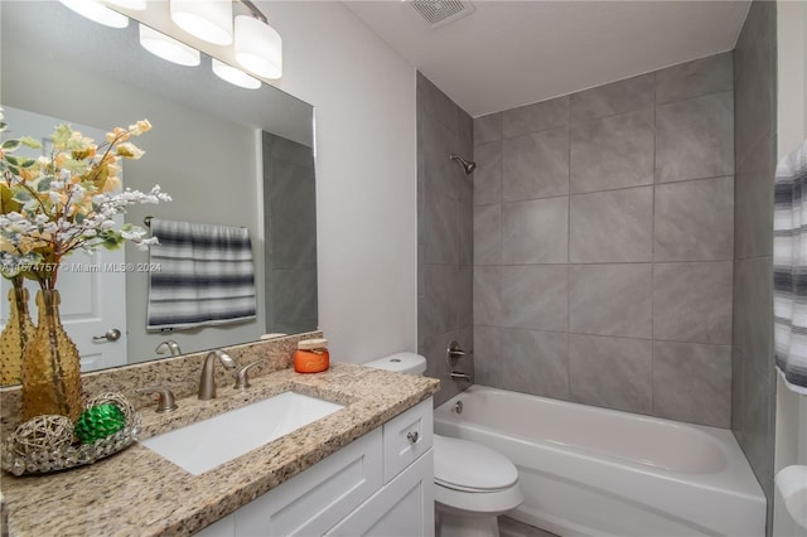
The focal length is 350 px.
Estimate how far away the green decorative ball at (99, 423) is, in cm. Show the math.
Edges: (74, 433), (124, 412)
Actual size ≈ 10.4 cm
Size in pixels = √((124 - 74)² + (433 - 412)²) = 54 px
Depth = focal length · actual size / size in pixels = 350 · 10.4 / 54 = 67.4 cm
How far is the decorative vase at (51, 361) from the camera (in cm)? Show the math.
Edges: (51, 289), (51, 414)
Actual size ≈ 25.0 cm
Size in pixels = 414 - 289 = 125 px
Depth = focal length · actual size / size in pixels = 350 · 25.0 / 125 = 70.0 cm
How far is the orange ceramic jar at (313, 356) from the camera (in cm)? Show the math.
Edges: (293, 355), (329, 355)
Actual size ≈ 13.2 cm
Size in pixels = 329 - 293 = 36 px
Depth = focal length · actual size / size in pixels = 350 · 13.2 / 36 = 128.3 cm
